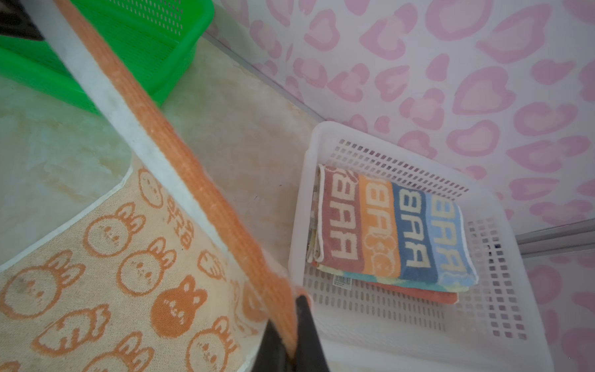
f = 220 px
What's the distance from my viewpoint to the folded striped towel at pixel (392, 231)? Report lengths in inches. 13.7
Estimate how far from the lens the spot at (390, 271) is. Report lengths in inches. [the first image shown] 12.8
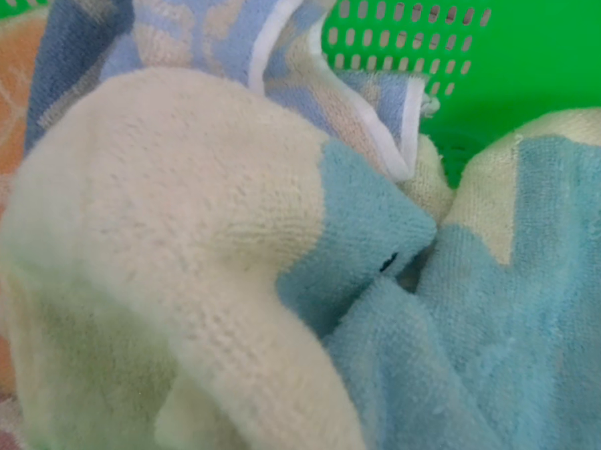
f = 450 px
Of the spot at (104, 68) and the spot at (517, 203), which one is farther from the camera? spot at (517, 203)
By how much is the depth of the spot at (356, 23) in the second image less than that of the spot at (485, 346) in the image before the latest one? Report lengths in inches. 6.0
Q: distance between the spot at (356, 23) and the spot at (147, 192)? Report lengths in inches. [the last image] 5.1
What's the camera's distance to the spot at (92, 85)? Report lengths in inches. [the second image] 5.5
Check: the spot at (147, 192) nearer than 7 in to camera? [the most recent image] Yes.
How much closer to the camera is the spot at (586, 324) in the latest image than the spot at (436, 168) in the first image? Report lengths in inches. 9.3
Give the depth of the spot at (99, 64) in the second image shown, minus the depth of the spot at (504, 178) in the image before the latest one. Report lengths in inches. -11.0
